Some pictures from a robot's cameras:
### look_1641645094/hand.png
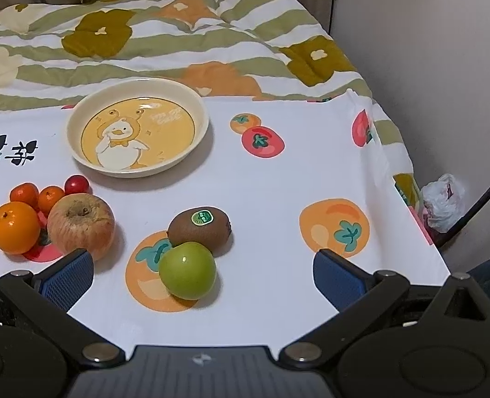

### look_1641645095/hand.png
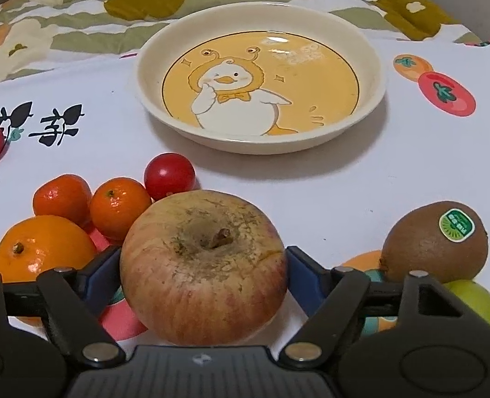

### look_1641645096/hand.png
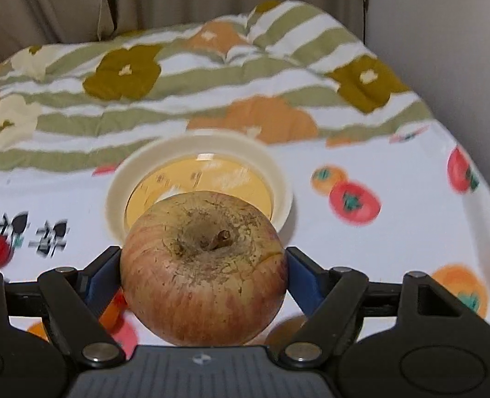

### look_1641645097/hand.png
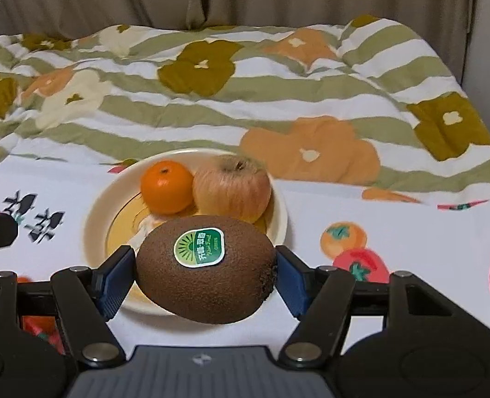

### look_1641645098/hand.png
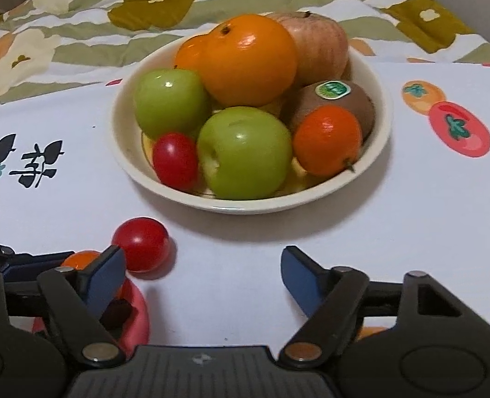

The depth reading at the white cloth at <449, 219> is 20 centimetres.
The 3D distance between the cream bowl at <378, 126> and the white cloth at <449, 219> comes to 8 centimetres.
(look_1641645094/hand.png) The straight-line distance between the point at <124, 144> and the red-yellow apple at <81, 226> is 18 centimetres.
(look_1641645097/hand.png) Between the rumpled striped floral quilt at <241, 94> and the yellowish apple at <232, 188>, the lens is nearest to the yellowish apple.
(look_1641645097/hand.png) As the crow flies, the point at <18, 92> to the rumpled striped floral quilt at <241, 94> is 81 centimetres.
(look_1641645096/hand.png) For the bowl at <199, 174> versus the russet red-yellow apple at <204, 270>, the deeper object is the bowl.
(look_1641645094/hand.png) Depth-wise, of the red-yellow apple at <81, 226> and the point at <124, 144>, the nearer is the red-yellow apple at <81, 226>.
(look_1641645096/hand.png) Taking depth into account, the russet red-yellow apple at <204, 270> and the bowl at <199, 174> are 30 centimetres apart.
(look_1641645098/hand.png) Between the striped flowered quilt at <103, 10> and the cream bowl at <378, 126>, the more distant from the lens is the striped flowered quilt.
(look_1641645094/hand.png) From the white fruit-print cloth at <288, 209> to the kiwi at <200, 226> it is 12 centimetres.
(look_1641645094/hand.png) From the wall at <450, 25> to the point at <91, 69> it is 102 centimetres.
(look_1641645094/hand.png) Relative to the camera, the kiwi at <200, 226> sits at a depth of 34 centimetres.
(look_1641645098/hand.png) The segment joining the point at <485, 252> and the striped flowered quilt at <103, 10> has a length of 98 centimetres.
